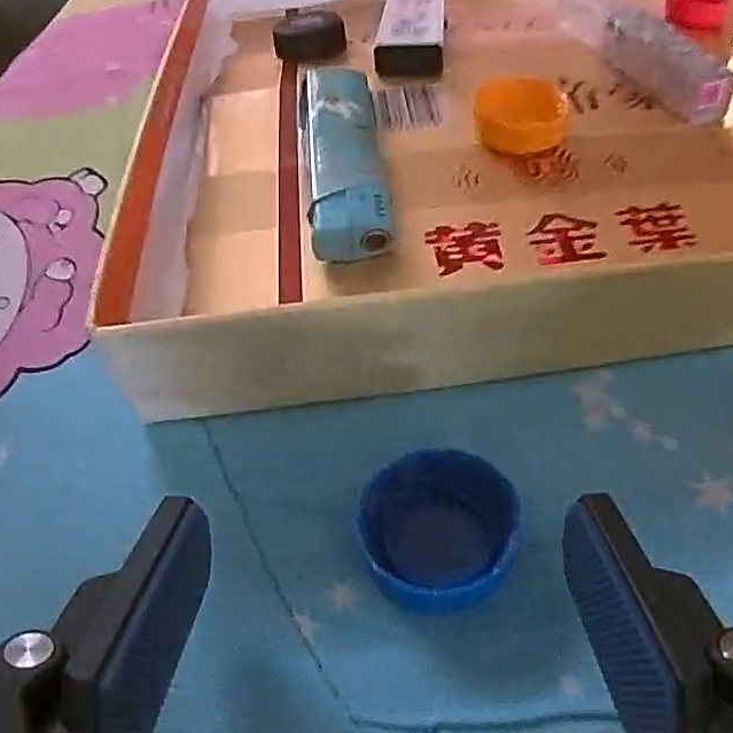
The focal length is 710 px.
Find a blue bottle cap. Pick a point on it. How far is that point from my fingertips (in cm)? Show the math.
Where the fingertips would meet: at (391, 509), depth ≈ 13.1 cm
Blue bottle cap: at (439, 520), depth ≈ 13.4 cm
Ahead = object depth - fingertip depth = 13.4 - 13.1 = 0.3 cm
Right of the fingertips ≈ 1.0 cm
Down from the fingertips ≈ 0.3 cm
Straight-line distance = √(ahead² + right² + down²) = √(0.3² + 1.0² + 0.3²) = 1.1 cm
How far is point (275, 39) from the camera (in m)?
0.27
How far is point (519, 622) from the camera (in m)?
0.12
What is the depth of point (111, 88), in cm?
27.8
